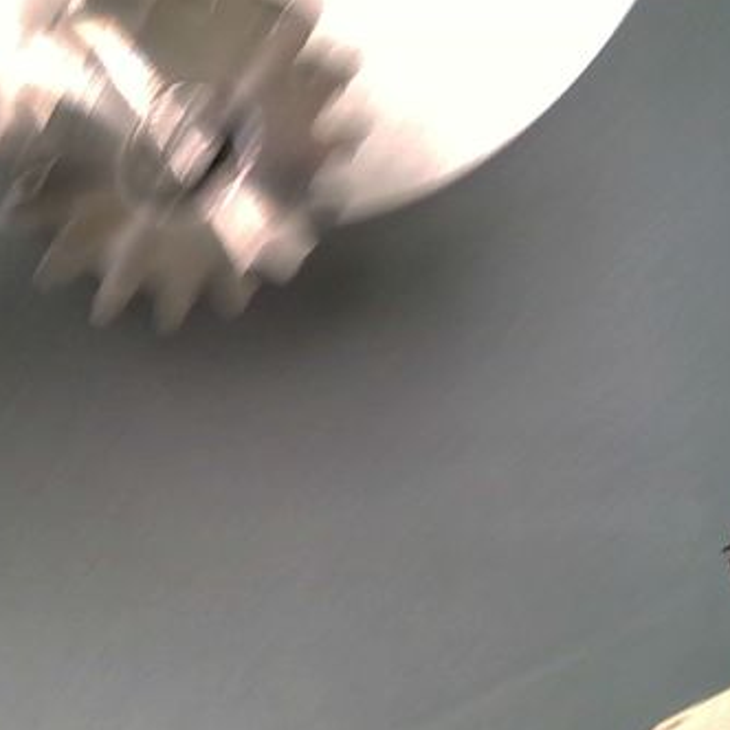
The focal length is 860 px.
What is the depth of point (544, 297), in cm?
19.1
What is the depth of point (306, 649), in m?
0.220
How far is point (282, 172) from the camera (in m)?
0.116
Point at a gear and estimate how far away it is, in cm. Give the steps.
Position in the image: (161, 139)
Edge pixels: (51, 20), (298, 267)
Apparent span = sqrt((298 - 51)**2 + (267 - 20)**2) = 349 px
Actual span ~ 4.7 cm
Distance = focal length * actual span / apparent span = 860 * 4.7 / 349 = 11.6 cm
